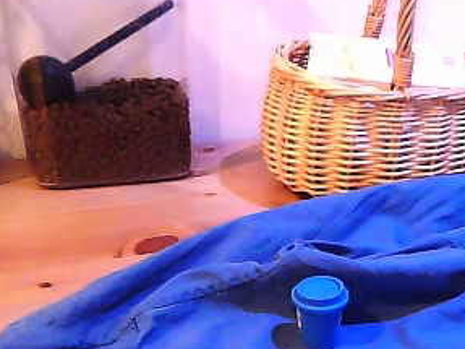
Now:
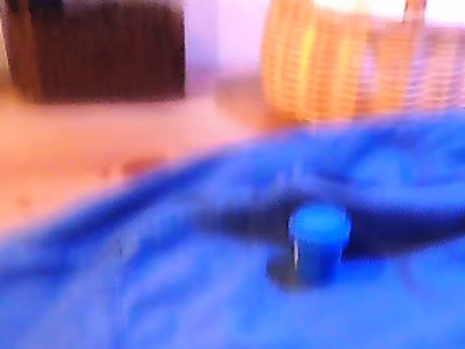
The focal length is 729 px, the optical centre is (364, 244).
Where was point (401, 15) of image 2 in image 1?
[388, 94]
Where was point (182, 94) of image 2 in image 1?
[188, 173]
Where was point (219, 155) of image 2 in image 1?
[224, 231]
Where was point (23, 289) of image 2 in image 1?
out of view
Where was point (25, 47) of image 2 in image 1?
[42, 139]
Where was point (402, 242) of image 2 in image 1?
[399, 305]
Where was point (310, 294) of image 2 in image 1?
out of view
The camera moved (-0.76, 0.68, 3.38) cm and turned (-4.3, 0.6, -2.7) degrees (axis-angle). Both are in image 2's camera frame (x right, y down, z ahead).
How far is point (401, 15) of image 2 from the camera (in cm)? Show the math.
In image 1: (388, 94)
Lens distortion: small
With the camera's turn undone = (388, 94) rotated by (4.3, -0.6, 2.7) degrees = (389, 37)
Shift in y = 37 - 15 = 22 px
Pixels from centre = 37 - 244 = -207 px
Depth = (focal length * move down - pixels from centre * move ahead) / shift = (729 * 0.68 - (-207) * 3.38) / 22 = (495.72 - (-699.66)) / 22 = 1195.38 / 22 = 54.3 cm
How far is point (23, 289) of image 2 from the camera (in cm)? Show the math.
In image 1: out of view, so can't triangulate
Depth ≈ 39.8 cm
